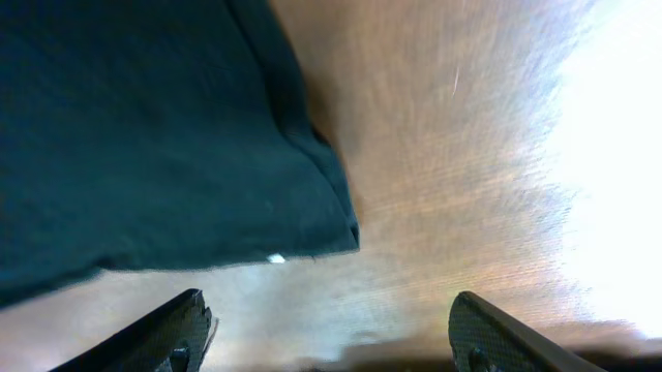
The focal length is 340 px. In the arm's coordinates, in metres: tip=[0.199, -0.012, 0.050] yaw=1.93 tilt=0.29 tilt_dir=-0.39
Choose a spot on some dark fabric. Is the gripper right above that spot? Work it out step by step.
Dark fabric: at (171, 171)
Where the gripper would land: (357, 181)
Offset right in the picture: about -0.087 m
Offset up in the picture: about -0.005 m, ignoring height (the point only appears above the landing spot because of the viewpoint)
Picture right, in the arm's axes = (cos(yaw), sin(yaw)) = (cos(1.93), sin(1.93)) = (-0.352, 0.936)
Picture up, in the arm's axes = (-sin(yaw), cos(yaw)) = (-0.936, -0.352)
Move = offset right * picture right + offset up * picture up = -0.087 * (-0.352, 0.936) + (-0.005) * (-0.936, -0.352) = (0.035, -0.080) m
Goal = tip + move = (0.199, -0.012) + (0.035, -0.080) = (0.234, -0.092) m
Length of the move = sqrt(0.035^2 + (-0.080)^2) = 0.087 m
Lined up (within 0.02 m)? 0.087 >= 0.02, so no
